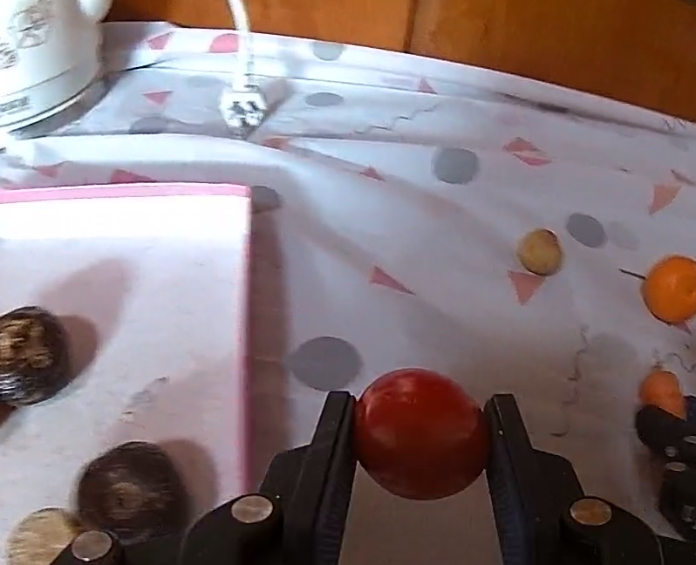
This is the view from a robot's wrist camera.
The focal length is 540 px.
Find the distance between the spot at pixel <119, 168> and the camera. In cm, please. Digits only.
32.6
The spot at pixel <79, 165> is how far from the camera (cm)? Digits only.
32.5
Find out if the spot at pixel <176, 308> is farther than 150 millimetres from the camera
Yes
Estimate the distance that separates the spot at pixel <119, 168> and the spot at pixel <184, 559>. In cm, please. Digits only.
30.9
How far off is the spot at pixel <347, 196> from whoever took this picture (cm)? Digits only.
31.9
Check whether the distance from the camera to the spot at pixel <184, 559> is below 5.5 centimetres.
No
